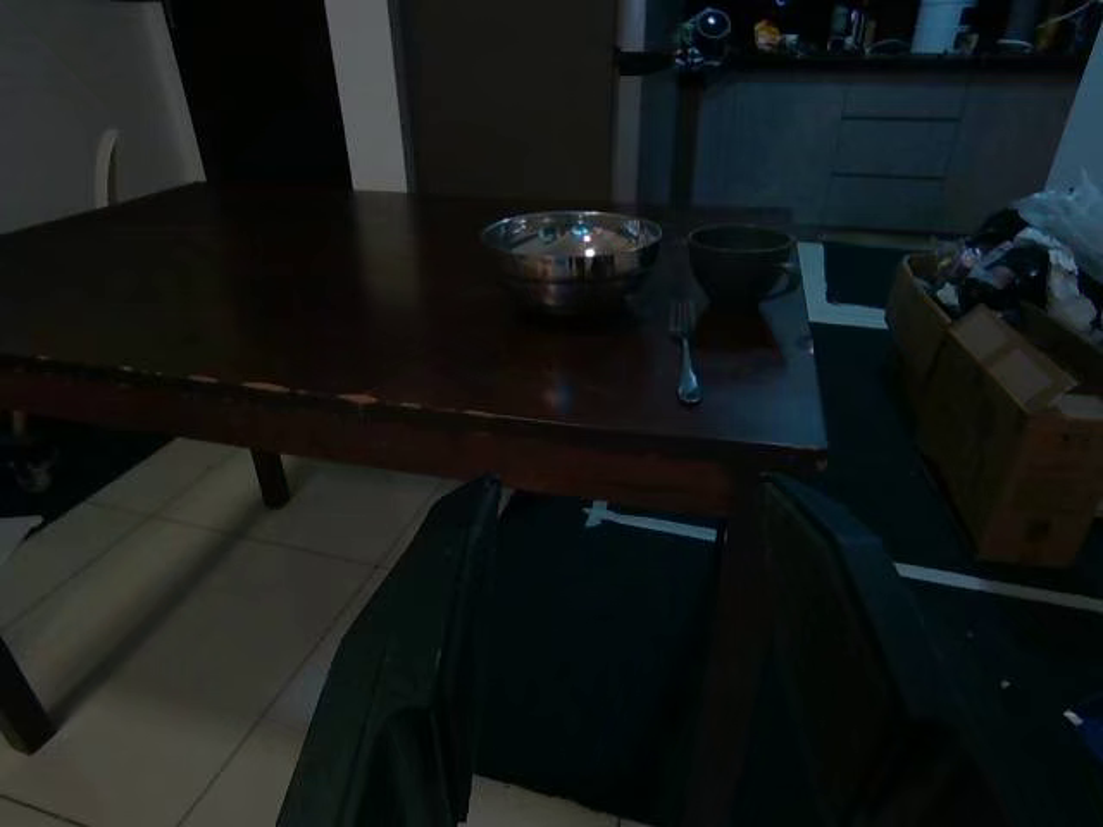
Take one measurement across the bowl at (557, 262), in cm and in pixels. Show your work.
Real span ≈ 13.1 cm
Opposite edges: (498, 262), (654, 262)
Apparent span = 654 − 498 = 156 px
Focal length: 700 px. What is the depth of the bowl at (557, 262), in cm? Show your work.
Depth = focal length × real span ÷ apparent span = 700 × 13.1 ÷ 156 = 58.8 cm
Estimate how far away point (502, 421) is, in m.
0.476
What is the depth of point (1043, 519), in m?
1.152
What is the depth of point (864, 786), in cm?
7.2
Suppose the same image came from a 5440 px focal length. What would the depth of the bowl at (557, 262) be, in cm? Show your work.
Depth = focal length × real span ÷ apparent span = 5440 × 13.1 ÷ 156 = 456.8 cm
